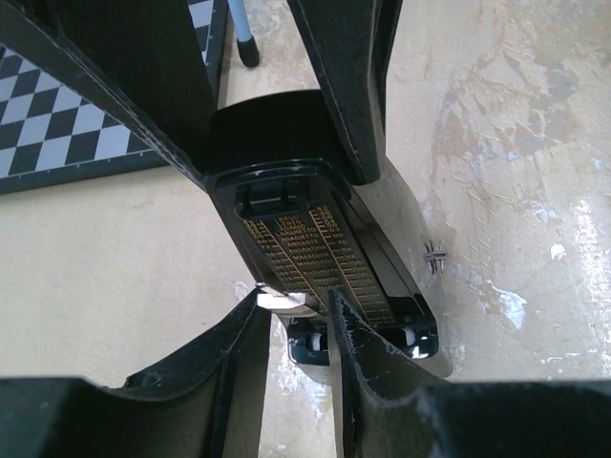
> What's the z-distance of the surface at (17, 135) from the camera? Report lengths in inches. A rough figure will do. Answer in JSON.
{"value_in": 17}
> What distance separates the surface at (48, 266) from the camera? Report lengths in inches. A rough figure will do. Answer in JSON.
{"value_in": 15}
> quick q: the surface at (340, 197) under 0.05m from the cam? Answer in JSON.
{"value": false}
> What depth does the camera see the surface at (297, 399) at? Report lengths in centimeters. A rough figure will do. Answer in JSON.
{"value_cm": 27}
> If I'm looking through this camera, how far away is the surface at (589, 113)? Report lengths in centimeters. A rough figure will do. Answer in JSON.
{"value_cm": 29}
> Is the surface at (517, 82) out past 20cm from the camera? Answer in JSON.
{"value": true}
